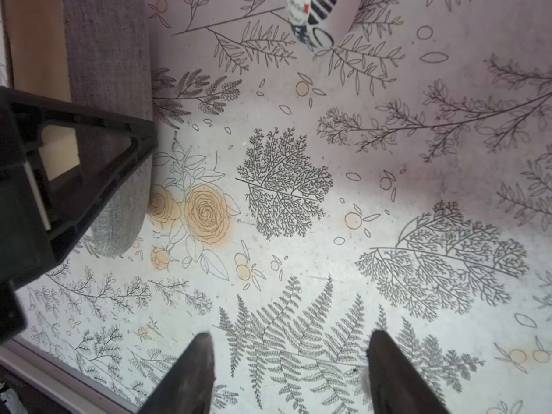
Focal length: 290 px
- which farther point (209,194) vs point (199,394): point (209,194)
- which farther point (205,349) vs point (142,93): point (142,93)
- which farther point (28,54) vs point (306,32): point (28,54)
